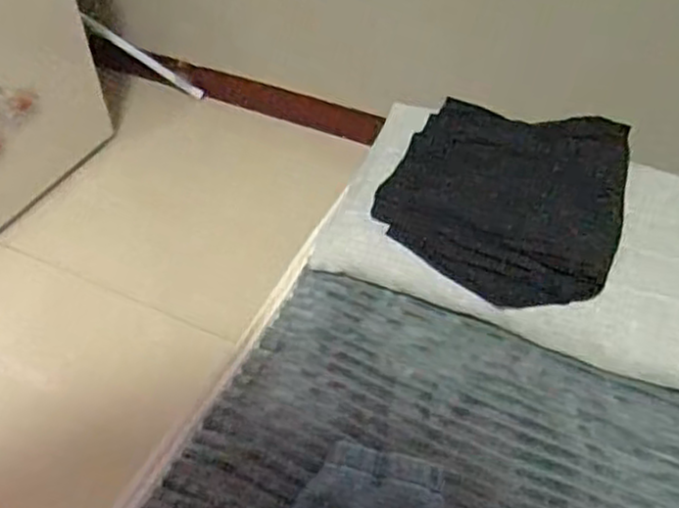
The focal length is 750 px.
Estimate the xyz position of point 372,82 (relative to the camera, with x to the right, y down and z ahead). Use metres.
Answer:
(0.082, -0.421, 1.828)

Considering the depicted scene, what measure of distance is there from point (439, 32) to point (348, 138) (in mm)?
409

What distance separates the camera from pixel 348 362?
2.798ft

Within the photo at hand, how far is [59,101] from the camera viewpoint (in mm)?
1825

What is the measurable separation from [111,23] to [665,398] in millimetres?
1760

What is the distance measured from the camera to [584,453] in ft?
2.580

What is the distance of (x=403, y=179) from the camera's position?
3.180 ft

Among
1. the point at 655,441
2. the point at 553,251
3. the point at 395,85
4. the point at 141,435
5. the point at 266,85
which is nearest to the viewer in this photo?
the point at 655,441

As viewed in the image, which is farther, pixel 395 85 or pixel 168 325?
pixel 395 85

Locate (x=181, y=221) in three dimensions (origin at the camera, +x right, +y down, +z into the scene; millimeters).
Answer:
(-399, -82, 1891)

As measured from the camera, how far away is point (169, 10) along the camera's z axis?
1.966 meters

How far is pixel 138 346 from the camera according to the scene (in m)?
1.534

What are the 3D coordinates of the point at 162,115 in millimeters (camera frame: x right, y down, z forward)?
(-505, -397, 2125)

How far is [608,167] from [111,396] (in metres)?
1.042

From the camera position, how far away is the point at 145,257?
1.761 meters

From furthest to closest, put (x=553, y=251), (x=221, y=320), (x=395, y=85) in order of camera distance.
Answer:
(x=395, y=85) → (x=221, y=320) → (x=553, y=251)

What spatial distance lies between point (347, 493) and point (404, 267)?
0.912 ft

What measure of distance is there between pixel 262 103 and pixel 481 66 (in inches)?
25.27

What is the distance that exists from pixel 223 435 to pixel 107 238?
1.106 metres

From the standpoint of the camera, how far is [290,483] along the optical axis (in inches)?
29.55

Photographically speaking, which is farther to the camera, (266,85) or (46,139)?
(266,85)

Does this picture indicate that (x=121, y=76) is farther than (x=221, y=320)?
Yes

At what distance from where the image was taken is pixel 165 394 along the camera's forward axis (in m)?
1.460
